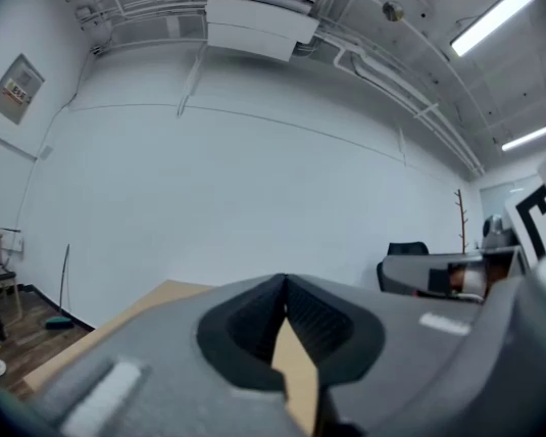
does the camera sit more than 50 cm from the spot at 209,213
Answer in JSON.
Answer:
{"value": true}
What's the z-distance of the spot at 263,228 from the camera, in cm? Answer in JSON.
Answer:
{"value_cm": 114.1}
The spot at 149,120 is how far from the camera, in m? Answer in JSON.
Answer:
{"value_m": 0.948}
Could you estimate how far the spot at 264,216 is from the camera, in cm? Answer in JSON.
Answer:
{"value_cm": 114.8}
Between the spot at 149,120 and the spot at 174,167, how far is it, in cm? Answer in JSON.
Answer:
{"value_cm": 54.0}
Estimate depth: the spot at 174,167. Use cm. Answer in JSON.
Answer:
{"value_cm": 100.3}
